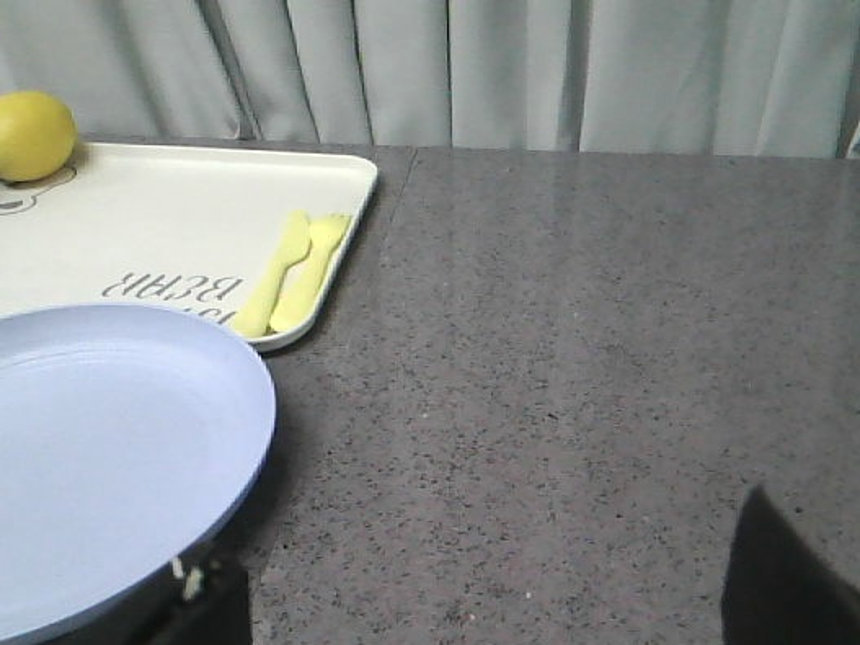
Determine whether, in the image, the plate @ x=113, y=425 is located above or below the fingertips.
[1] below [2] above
[2] above
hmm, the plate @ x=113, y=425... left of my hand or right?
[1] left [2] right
[1] left
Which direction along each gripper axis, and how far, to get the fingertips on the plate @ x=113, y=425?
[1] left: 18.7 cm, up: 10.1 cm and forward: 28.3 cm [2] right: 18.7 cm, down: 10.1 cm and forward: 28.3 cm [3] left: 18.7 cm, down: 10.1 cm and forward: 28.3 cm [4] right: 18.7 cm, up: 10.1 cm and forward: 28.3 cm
[3] left: 18.7 cm, down: 10.1 cm and forward: 28.3 cm
